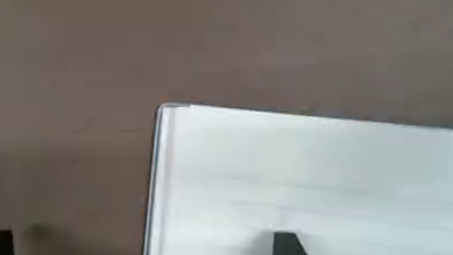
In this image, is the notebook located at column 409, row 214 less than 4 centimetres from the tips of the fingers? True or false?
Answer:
false
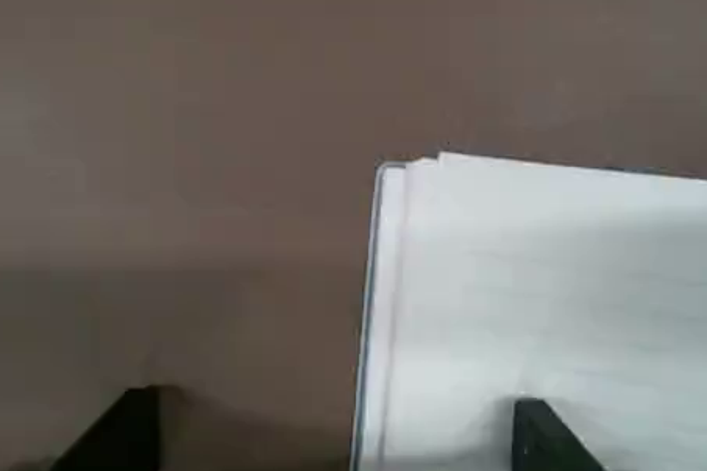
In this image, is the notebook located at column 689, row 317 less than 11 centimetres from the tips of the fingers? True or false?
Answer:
true
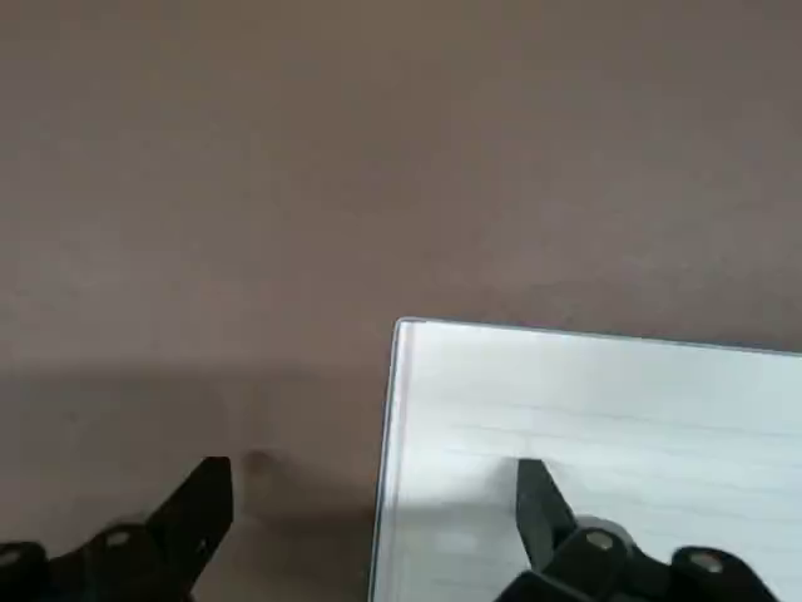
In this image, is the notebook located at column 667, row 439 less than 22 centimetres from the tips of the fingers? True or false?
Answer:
true
